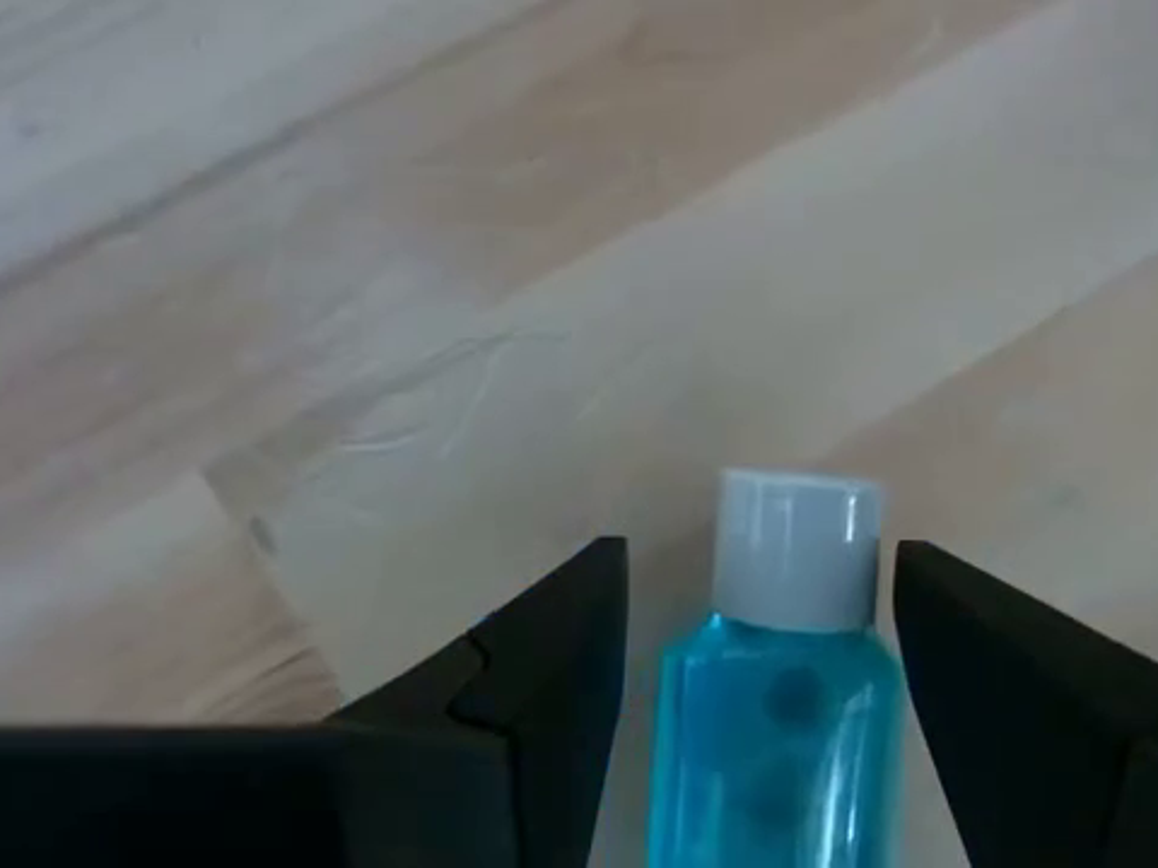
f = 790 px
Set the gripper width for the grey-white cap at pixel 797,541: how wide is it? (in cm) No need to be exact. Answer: 2 centimeters
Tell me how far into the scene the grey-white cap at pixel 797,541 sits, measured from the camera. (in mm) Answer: 98 millimeters
